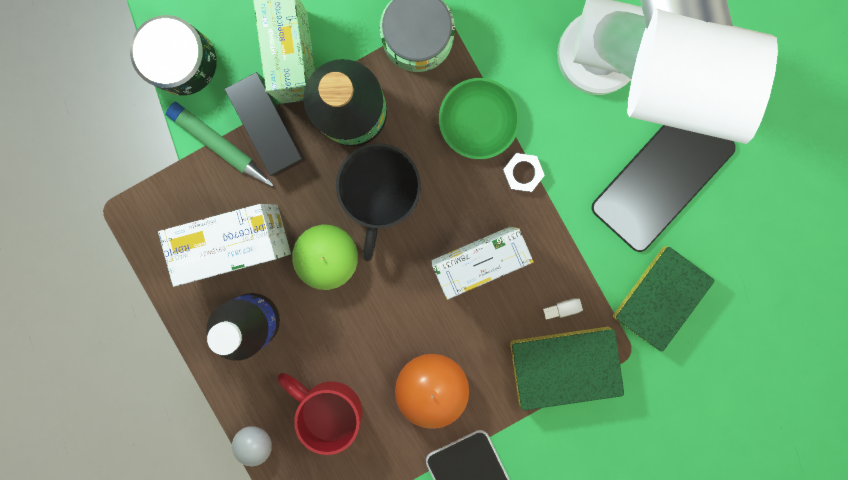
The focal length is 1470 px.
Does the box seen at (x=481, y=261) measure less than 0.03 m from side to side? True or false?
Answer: false
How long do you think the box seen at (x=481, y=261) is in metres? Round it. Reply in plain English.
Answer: It's 0.1 m long.
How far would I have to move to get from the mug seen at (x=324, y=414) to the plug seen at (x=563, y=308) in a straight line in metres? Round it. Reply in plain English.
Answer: Roughly 0.3 m in a straight line.
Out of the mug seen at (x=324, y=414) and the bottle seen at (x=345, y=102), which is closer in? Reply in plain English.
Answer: The bottle is in front.
